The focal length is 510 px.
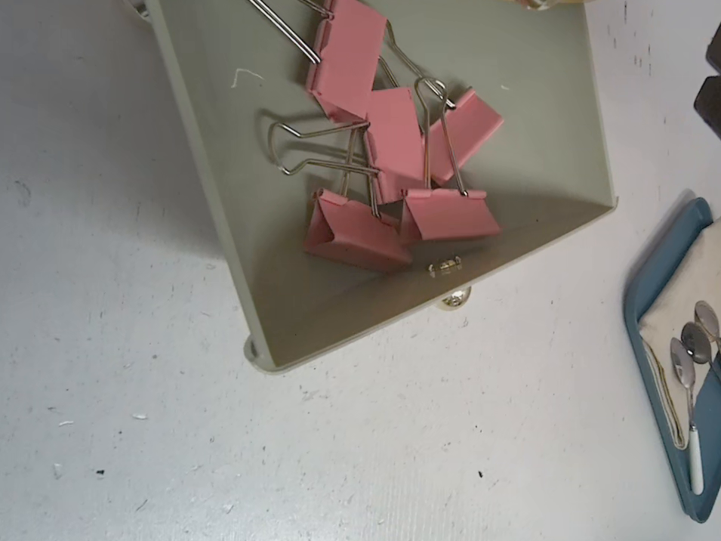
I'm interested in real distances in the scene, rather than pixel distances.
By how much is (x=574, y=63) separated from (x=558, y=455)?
0.29m

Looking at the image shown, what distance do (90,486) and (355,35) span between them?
212 mm

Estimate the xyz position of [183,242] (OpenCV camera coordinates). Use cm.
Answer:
(-7.3, -1.1, 24.2)

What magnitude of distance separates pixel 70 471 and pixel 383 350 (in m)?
0.15

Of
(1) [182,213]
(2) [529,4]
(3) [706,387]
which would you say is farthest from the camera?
(3) [706,387]

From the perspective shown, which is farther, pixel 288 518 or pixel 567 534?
pixel 567 534

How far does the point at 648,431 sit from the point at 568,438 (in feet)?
0.47

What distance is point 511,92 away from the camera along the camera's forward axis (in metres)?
0.27

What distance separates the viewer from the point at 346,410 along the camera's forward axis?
28.6cm

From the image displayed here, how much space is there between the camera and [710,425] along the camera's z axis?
21.29 inches

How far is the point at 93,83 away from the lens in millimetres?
227

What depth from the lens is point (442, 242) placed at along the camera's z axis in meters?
0.26

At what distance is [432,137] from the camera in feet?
0.89

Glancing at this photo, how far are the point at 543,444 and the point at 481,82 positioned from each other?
10.38 inches

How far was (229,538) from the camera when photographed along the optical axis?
0.825ft

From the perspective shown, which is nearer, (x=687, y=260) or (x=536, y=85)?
(x=536, y=85)

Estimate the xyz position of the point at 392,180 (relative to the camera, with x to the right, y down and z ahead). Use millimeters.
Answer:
(20, -43, 263)

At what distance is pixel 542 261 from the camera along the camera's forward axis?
0.39m

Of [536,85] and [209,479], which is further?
[536,85]

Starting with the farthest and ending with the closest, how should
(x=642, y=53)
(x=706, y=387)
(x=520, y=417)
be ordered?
(x=706, y=387)
(x=642, y=53)
(x=520, y=417)

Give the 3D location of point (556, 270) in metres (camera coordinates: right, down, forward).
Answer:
(0.165, 0.000, 0.396)

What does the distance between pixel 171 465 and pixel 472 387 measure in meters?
0.19

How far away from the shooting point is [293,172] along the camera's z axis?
0.831 feet
